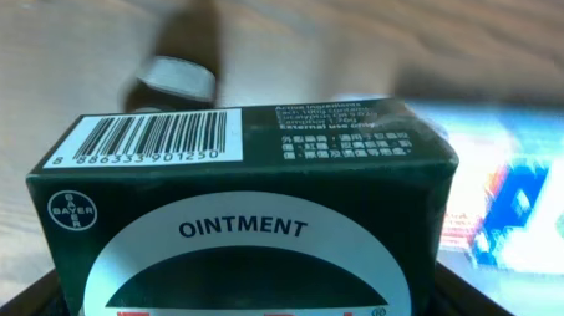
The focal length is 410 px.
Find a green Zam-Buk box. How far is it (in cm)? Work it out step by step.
Location: (242, 222)
Edge pixels: (41, 220), (441, 220)
Size in the image = 441 - 41 = 400 px
Actual size: about 6.0 cm
Distance from the camera = focal length * actual size / size in the image = 410 * 6.0 / 400 = 6.2 cm
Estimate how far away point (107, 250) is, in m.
0.063
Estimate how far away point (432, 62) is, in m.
0.263
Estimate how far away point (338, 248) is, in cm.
6.2
